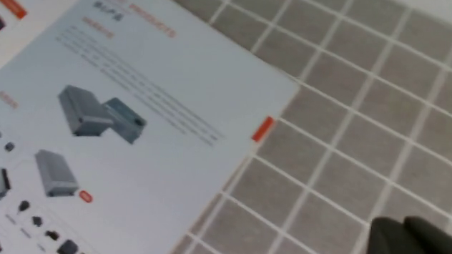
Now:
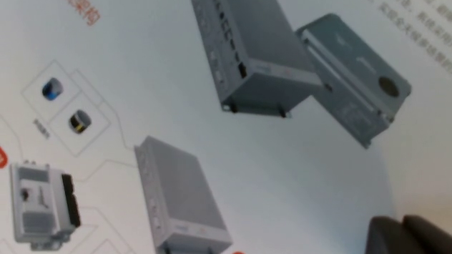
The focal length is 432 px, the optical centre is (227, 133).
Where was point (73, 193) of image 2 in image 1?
[7, 176]
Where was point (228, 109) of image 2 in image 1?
[75, 135]
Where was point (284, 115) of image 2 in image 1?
[98, 135]
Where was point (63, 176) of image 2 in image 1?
[2, 169]
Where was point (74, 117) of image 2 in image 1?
[6, 145]
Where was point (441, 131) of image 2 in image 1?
[158, 134]
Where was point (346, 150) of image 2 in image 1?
[124, 145]
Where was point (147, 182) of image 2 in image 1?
[41, 167]
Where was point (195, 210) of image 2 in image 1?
[62, 174]
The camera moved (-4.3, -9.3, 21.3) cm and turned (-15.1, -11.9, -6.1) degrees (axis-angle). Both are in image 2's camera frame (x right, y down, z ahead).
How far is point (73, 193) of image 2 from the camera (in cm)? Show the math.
In image 1: (7, 176)
Lens distortion: small
With the camera's turn undone = (7, 176) rotated by (15.1, 11.9, 6.1) degrees = (111, 45)
Shift in y = 45 - 193 = -148 px
Pixels from centre = 45 - 133 = -88 px
Depth = (focal length × move down - pixels from centre × move ahead) / shift = (432 × (-9.3) - (-88) × 21.3) / (-148) = (-4017.6 - (-1874.4)) / (-148) = -2143.2 / (-148) = 14.5 cm
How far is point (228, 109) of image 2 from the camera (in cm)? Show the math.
In image 1: (75, 135)
Lens distortion: small
With the camera's turn undone = (75, 135) rotated by (15.1, 11.9, 6.1) degrees = (173, 10)
Shift in y = 10 - 109 = -99 px
Pixels from centre = 10 - 133 = -123 px
Depth = (focal length × move down - pixels from centre × move ahead) / shift = (432 × (-9.3) - (-123) × 21.3) / (-99) = (-4017.6 - (-2619.9)) / (-99) = -1397.7 / (-99) = 14.1 cm
